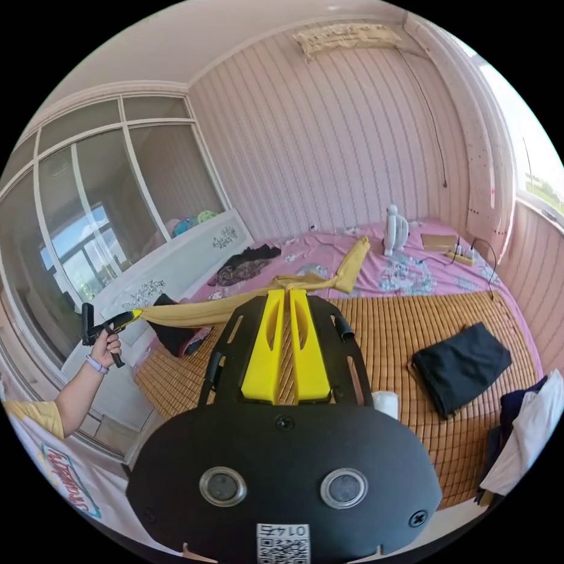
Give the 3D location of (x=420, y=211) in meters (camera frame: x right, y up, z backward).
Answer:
(1.282, 0.676, -1.189)

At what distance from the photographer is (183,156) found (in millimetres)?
1418

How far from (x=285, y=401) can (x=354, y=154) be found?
1.77 meters

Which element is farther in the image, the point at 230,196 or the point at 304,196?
the point at 230,196

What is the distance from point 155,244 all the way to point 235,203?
3.419 ft

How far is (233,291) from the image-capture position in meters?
1.17

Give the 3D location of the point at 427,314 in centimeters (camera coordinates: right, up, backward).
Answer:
(55.9, -11.7, -49.7)

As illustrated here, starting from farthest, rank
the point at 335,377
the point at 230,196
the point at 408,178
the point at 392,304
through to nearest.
the point at 230,196, the point at 408,178, the point at 392,304, the point at 335,377

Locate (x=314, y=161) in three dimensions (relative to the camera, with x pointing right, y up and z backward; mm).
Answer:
(297, 1114, -1335)

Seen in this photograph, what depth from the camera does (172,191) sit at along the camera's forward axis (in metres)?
1.38

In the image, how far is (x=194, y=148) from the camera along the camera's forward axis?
154.3cm

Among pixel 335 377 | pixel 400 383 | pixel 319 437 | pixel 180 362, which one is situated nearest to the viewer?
pixel 319 437

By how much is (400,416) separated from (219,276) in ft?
4.77

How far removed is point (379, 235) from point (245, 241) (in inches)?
55.73

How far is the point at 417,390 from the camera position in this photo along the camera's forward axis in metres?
0.32

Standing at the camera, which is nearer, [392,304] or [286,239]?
[392,304]

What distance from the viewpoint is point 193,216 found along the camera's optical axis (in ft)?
5.26

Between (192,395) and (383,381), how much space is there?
2.295 feet

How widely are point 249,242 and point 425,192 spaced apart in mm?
1939

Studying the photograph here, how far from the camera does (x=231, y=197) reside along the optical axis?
1.84 meters

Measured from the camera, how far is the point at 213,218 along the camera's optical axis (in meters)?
1.61

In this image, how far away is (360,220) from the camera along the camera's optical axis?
1493 mm
